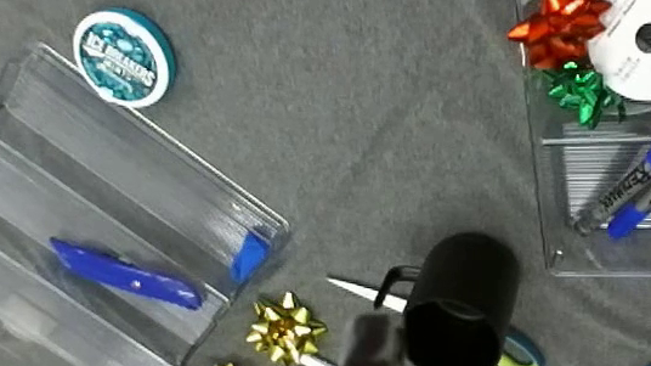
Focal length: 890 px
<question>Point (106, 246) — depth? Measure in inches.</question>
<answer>Approx. 34.8 inches</answer>
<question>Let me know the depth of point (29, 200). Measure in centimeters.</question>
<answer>Approx. 88.5 centimeters</answer>
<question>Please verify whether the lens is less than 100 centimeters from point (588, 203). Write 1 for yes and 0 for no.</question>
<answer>1</answer>
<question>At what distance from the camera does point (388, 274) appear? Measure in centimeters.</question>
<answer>Approx. 74.0 centimeters</answer>
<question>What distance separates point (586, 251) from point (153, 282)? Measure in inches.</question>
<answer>Approx. 15.9 inches</answer>
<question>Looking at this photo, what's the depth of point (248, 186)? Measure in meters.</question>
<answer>Approx. 0.792 meters</answer>
